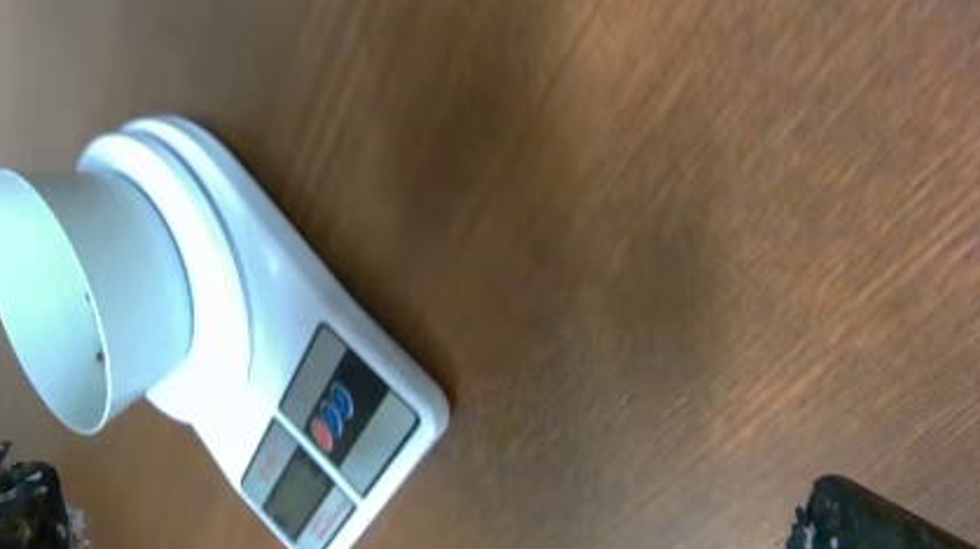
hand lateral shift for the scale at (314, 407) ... left by 5.5 cm
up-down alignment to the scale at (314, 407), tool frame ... down by 13.4 cm
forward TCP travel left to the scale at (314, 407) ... 19.3 cm
